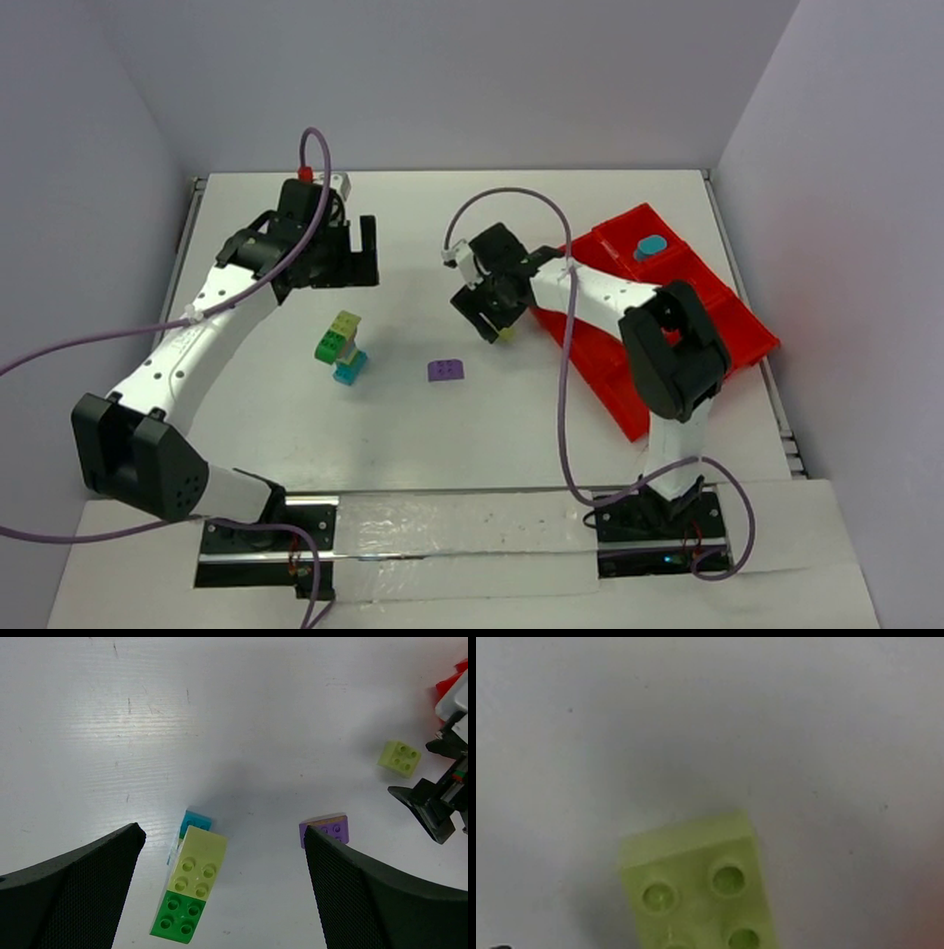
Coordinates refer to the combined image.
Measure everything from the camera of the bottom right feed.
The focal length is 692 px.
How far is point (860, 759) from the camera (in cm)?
15.9
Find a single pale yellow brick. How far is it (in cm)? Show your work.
Pixel: (699, 902)
Edge pixels: (636, 921), (764, 892)
Apparent size = sqrt((764 - 636)**2 + (921 - 892)**2) = 131 px
True size ~ 3.0 cm
Distance from the camera = focal length * true size / apparent size = 692 * 3.0 / 131 = 15.8 cm
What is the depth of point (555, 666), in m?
0.148
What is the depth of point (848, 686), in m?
0.152
